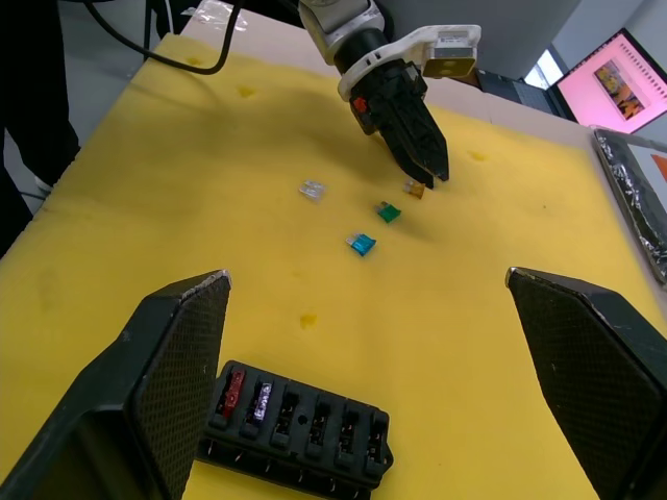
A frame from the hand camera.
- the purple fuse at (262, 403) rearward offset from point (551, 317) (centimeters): 10.8
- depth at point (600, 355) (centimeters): 6.8
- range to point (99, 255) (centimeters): 24.6
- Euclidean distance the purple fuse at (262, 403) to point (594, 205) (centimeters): 42.0
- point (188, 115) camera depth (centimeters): 34.4
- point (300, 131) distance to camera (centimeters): 36.8
